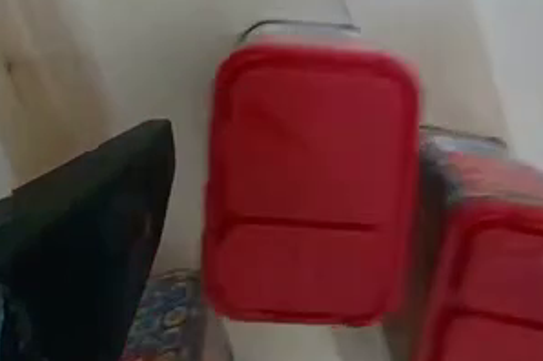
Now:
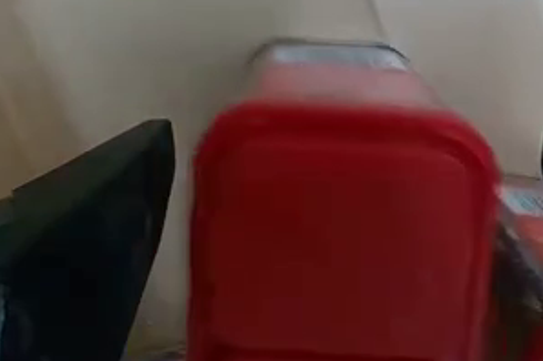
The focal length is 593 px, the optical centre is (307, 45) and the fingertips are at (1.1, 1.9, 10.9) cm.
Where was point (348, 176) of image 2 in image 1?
[319, 95]
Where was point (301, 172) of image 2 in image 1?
[286, 93]
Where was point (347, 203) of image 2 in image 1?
[319, 114]
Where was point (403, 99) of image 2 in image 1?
[357, 51]
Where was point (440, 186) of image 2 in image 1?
[383, 101]
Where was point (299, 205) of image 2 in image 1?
[285, 115]
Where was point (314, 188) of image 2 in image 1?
[296, 104]
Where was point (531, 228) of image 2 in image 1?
[456, 159]
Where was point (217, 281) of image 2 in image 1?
[229, 166]
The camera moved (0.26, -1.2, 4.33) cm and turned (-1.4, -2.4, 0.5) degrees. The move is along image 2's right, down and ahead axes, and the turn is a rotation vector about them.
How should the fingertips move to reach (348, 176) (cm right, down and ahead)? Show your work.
In image 1: (319, 95)
Lens distortion: small
Corrected for the turn = (319, 95) rotated by (1.4, 2.4, -0.5) degrees = (344, 80)
Shift in y = 80 - 176 = -96 px
Pixels from centre = 80 - 45 = 35 px
Depth = (focal length * move down - pixels from centre * move ahead) / shift = (593 * (-1.2) - 35 * 4.33) / (-96) = (-711.6 - 151.55) / (-96) = -863.15 / (-96) = 9.0 cm
Right of the camera = (x - centre x) * depth / focal length = (348 - 307) * 9.0 / 593 = 0.6 cm
Down from the camera = (y - centre y) * depth / focal length = (176 - 45) * 9.0 / 593 = 2.0 cm
Offset = (right, down, depth) - fingertips = (0.6, 2.0, 9.0) - (1.1, 1.9, 10.9) = (-0.5, 0.1, -1.9) cm
Is that point where the fingertips would close? yes
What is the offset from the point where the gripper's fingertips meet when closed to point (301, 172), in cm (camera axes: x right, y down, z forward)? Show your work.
In image 1: (286, 93)
Lens distortion: small
Corrected for the turn = (286, 93) rotated by (1.4, 2.4, -0.5) degrees = (311, 78)
Shift in y = 78 - 172 = -94 px
Pixels from centre = 78 - 45 = 33 px
Depth = (focal length * move down - pixels from centre * move ahead) / shift = (593 * (-1.2) - 33 * 4.33) / (-94) = (-711.6 - 142.89) / (-94) = -854.49 / (-94) = 9.1 cm
Right of the camera = (x - centre x) * depth / focal length = (301 - 307) * 9.1 / 593 = -0.1 cm
Down from the camera = (y - centre y) * depth / focal length = (172 - 45) * 9.1 / 593 = 1.9 cm
Offset = (right, down, depth) - fingertips = (-0.1, 1.9, 9.1) - (1.1, 1.9, 10.9) = (-1.2, 0.0, -1.8) cm
Is that point where the fingertips would close? yes
